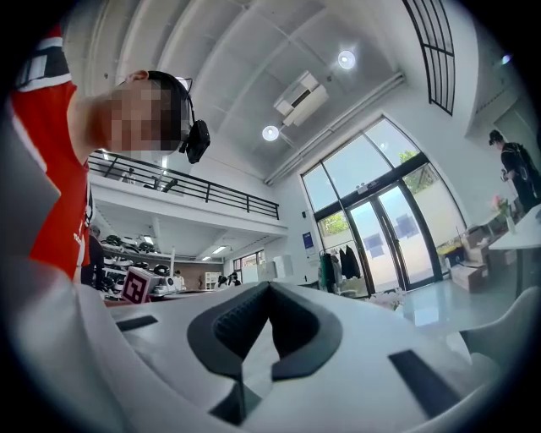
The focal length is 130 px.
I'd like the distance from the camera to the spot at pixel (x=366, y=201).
2.656 metres
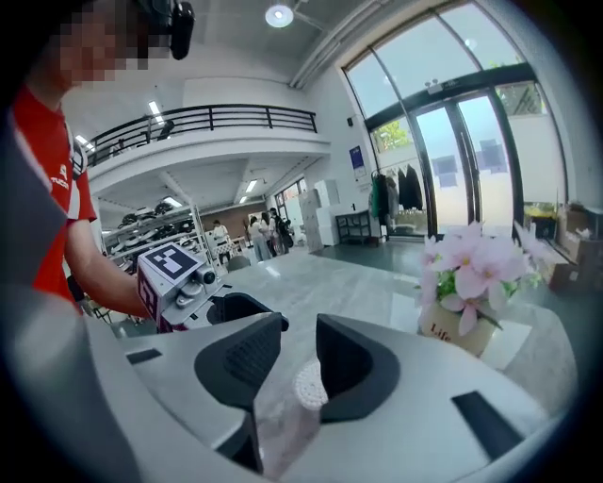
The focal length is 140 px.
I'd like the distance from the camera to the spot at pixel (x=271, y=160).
3.302 metres
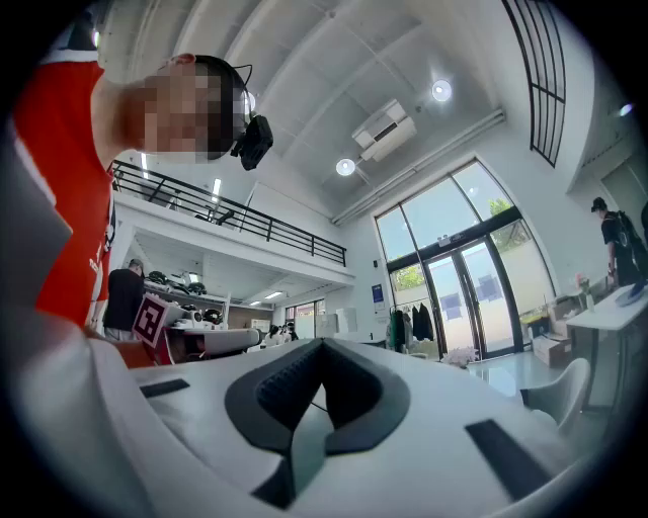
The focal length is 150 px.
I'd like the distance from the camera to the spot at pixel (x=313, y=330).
5.015 metres
